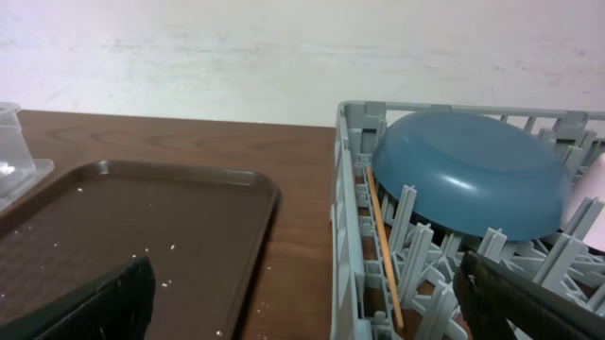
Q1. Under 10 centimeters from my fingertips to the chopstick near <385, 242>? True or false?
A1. False

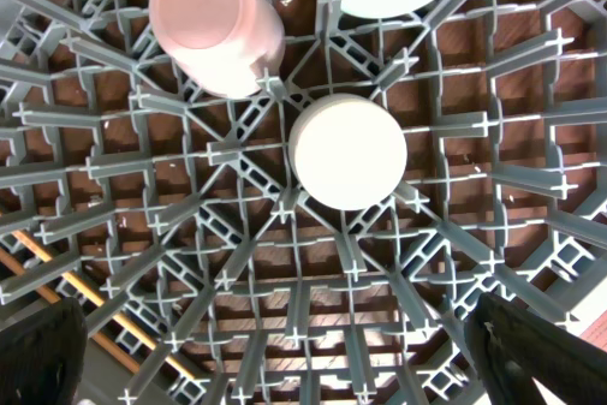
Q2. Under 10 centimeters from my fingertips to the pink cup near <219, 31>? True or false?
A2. False

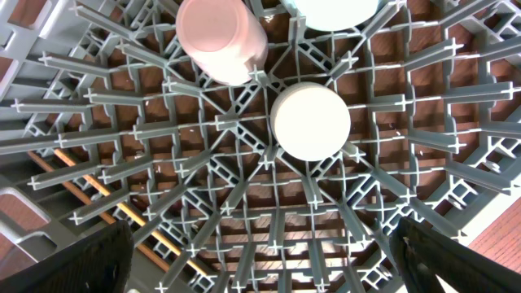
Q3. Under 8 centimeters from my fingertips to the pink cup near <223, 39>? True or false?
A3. False

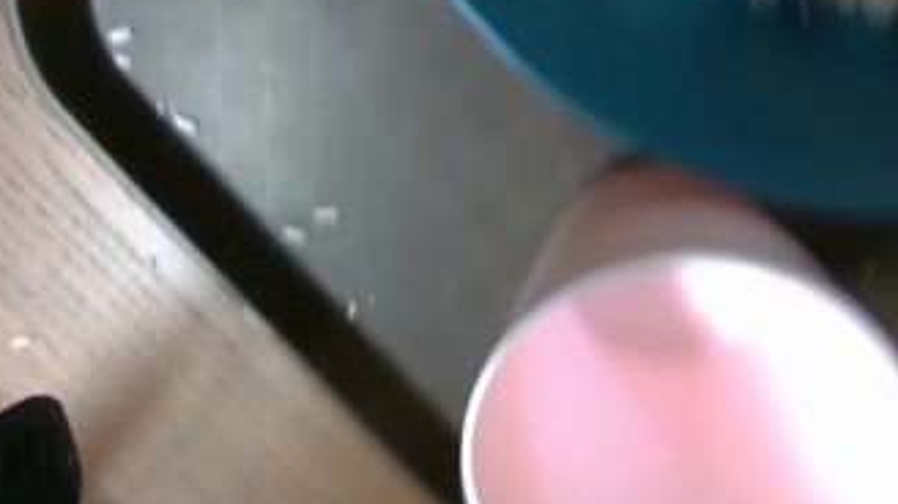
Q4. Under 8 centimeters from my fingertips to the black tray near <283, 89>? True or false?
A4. False

